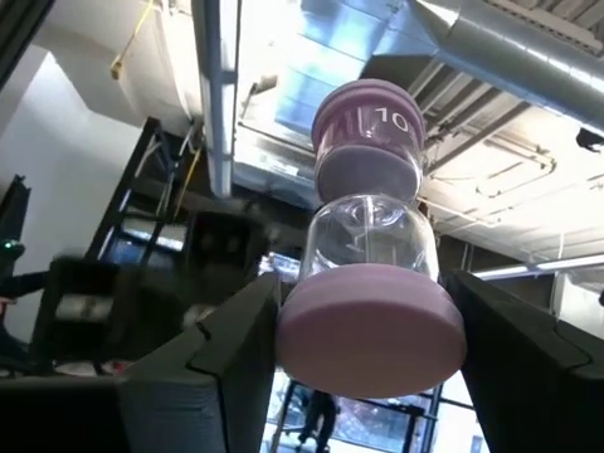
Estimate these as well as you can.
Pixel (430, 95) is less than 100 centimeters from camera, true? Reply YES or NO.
NO
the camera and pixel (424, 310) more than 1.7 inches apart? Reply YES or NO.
YES
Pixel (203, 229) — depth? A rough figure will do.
around 28 centimeters
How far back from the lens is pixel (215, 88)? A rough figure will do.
around 253 centimeters
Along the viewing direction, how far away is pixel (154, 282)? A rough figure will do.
around 24 centimeters
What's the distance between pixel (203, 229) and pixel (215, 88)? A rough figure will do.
around 244 centimeters
